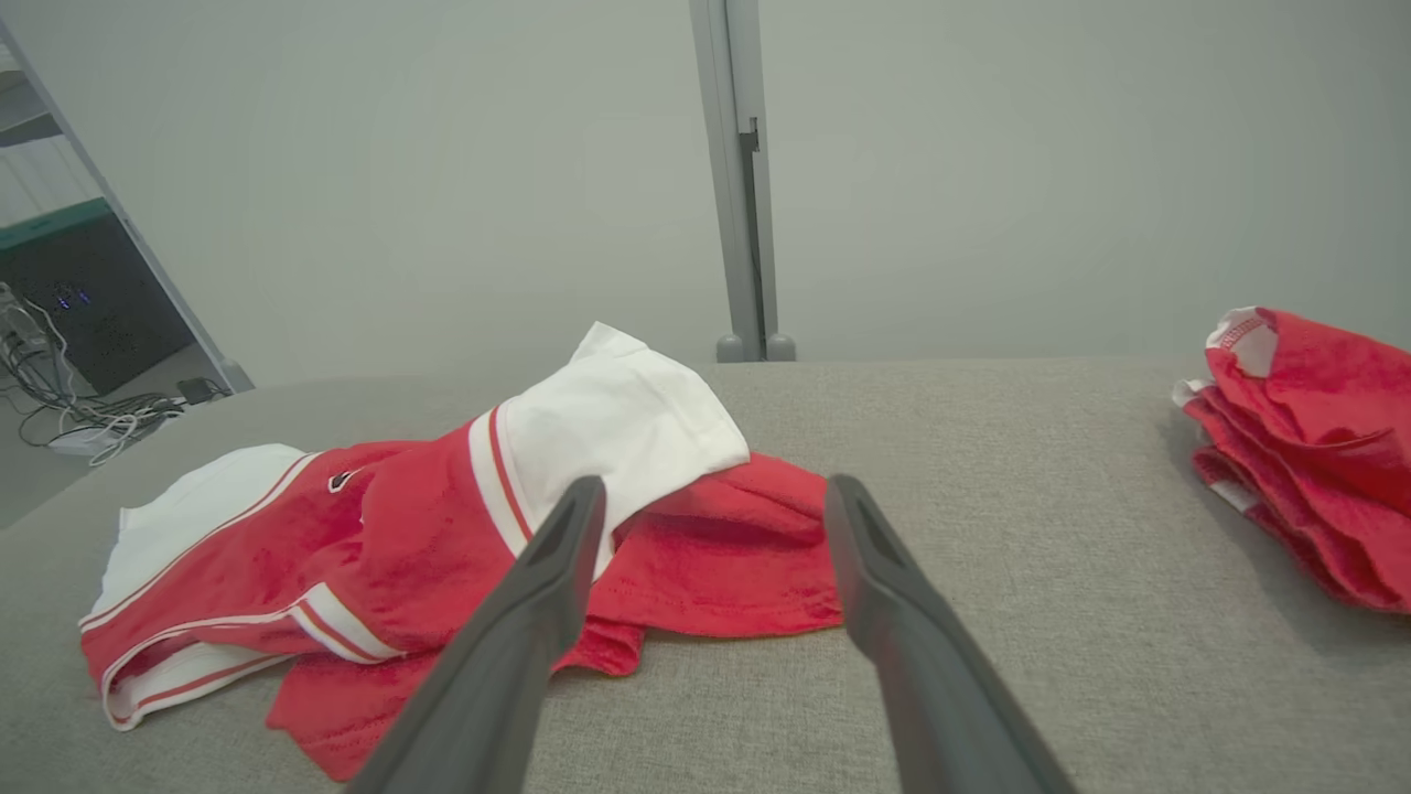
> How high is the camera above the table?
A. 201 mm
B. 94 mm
A.
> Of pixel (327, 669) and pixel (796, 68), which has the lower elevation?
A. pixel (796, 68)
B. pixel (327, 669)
B.
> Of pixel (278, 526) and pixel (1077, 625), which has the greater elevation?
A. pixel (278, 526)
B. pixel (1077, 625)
A.
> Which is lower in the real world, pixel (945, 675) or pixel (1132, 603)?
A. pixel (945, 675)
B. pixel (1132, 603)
B.
